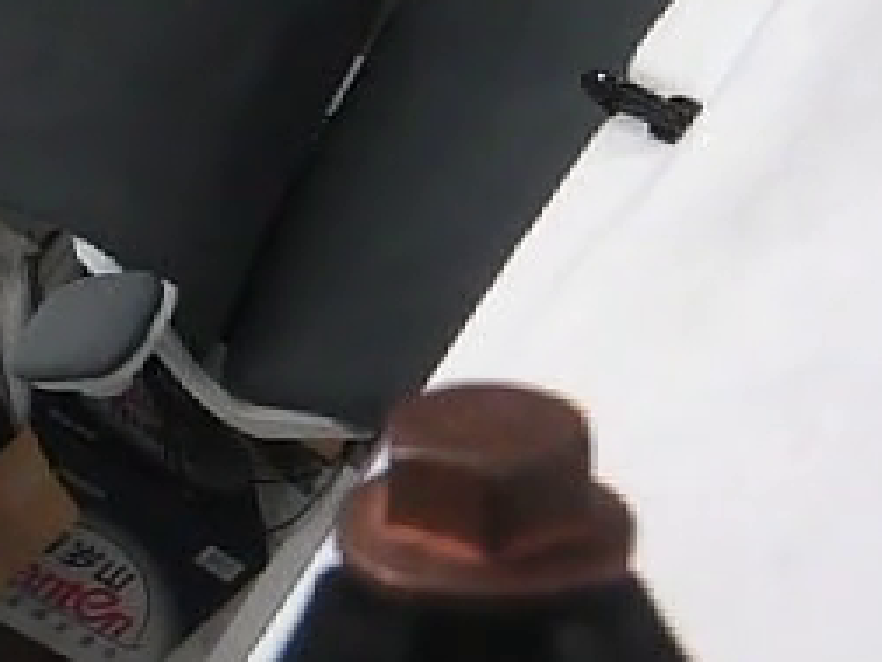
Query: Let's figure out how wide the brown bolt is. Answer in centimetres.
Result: 1.8
